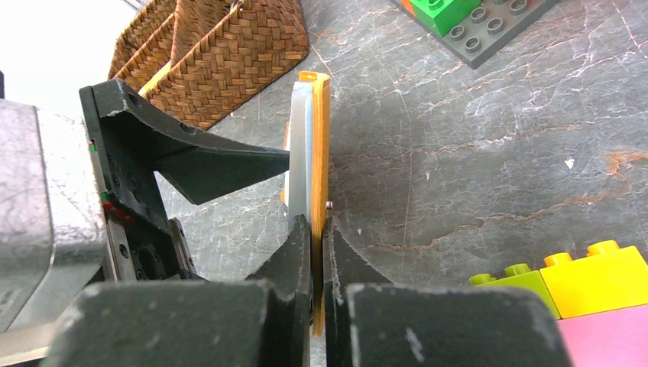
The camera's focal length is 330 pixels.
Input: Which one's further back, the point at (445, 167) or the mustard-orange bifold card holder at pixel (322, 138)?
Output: The point at (445, 167).
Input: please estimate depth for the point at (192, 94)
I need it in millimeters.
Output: 334 mm.
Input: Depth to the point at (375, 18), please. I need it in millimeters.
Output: 284 mm.
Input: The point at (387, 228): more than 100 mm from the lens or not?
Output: Yes.
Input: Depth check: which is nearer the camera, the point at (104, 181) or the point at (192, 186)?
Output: The point at (104, 181).
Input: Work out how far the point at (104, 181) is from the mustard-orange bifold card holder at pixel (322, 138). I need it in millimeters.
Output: 82 mm.
